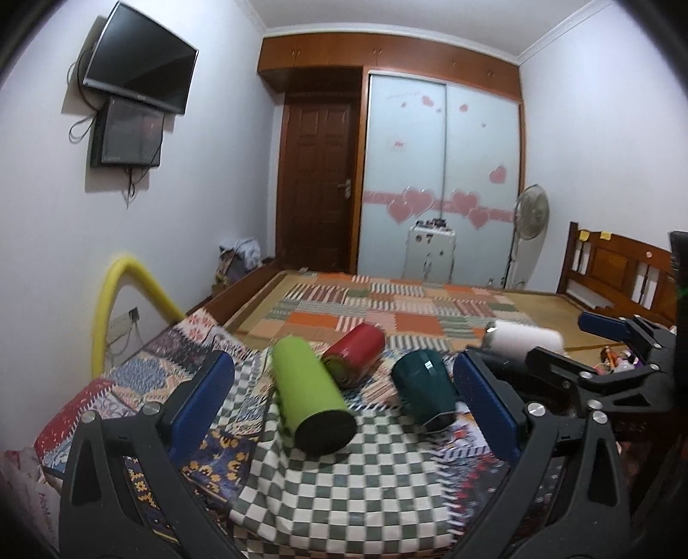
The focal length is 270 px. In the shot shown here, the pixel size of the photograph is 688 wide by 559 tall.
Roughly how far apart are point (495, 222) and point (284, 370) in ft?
7.80

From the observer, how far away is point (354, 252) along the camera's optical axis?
2.29m

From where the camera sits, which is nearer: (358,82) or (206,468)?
(206,468)

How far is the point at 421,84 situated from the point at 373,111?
539mm

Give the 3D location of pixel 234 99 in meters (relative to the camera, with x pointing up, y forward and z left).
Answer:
(1.406, 1.620, 0.878)

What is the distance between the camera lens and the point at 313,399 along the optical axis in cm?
22.9

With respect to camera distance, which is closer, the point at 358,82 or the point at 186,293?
the point at 186,293

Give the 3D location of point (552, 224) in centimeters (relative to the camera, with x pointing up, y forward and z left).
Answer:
(40.8, 156.0, -161.4)

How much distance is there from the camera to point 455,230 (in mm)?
2153

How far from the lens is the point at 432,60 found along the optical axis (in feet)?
5.54

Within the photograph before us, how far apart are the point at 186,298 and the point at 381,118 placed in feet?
6.72

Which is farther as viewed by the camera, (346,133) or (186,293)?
(346,133)

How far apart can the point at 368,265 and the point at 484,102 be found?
1.91 meters

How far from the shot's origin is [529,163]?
1824 mm

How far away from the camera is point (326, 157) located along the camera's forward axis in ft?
8.67

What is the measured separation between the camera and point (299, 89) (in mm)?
2349

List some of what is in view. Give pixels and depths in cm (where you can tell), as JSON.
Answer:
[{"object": "patchwork mat", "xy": [387, 305], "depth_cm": 111.3}, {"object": "wooden headboard", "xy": [619, 270]}, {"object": "white bottle", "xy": [522, 339], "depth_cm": 32.5}, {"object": "dark green faceted cup", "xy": [424, 394], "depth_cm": 25.2}, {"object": "red bottle", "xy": [356, 354], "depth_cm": 33.7}, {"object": "lime green bottle", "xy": [310, 397], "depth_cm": 23.2}]

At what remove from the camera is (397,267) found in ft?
7.54
